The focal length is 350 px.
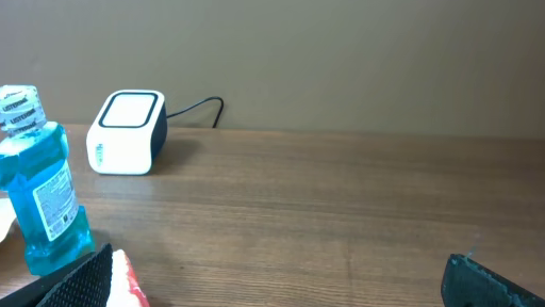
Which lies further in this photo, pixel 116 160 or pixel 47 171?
pixel 116 160

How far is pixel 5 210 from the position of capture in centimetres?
39.2

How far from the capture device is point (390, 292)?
315 mm

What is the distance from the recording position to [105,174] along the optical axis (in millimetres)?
492

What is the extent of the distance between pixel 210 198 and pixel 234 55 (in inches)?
10.43

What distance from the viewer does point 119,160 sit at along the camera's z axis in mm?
480

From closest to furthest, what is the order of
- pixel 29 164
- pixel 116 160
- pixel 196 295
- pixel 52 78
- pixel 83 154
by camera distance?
pixel 29 164, pixel 196 295, pixel 116 160, pixel 83 154, pixel 52 78

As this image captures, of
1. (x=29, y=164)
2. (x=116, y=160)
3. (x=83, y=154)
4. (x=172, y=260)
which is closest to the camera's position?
(x=29, y=164)

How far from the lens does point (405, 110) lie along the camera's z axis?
2.000ft

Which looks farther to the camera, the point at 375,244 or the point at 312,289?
the point at 375,244

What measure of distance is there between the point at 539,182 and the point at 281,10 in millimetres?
458

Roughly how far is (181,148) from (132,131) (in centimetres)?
10.2

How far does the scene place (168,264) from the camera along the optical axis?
344 mm

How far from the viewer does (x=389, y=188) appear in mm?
467

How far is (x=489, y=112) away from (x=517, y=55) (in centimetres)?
10.2

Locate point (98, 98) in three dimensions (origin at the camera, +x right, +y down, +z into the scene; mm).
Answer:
(-321, -102, 636)

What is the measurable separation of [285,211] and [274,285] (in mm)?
112

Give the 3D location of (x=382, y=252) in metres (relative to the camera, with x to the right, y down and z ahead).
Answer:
(0.115, 0.102, 0.360)

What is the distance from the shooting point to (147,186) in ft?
1.534

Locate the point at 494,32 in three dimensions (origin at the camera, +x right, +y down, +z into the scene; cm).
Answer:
(35.6, -19.4, 53.9)

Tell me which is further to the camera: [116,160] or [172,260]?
[116,160]

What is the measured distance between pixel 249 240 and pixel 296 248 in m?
0.051

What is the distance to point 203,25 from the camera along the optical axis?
56.3 centimetres
